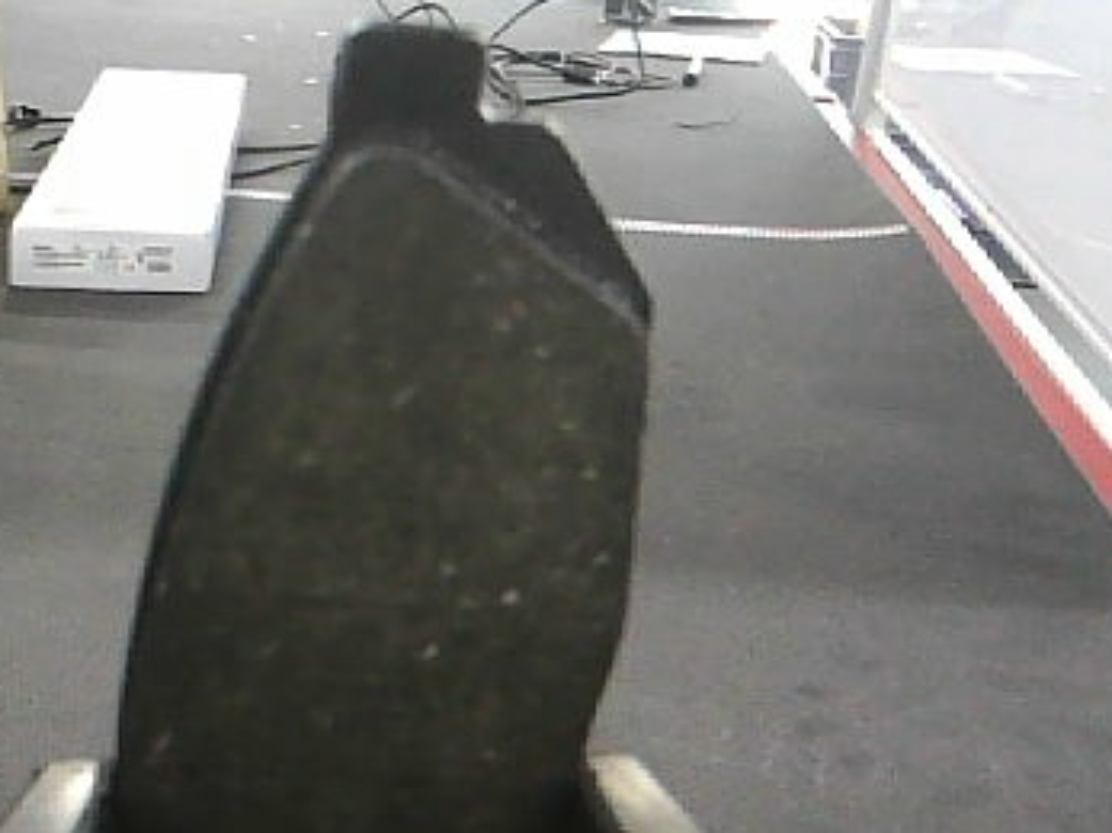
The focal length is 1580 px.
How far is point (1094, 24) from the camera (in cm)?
108.4
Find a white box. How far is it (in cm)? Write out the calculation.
Location: (120, 213)
Edges: (42, 176), (225, 185)
Apparent span = sqrt((225 - 42)**2 + (185 - 176)**2) = 183 px
Actual span ~ 14.0 cm
Distance = focal length * actual span / apparent span = 1580 * 14.0 / 183 = 120.9 cm
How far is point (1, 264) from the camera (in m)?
1.167
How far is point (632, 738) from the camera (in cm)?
62.6
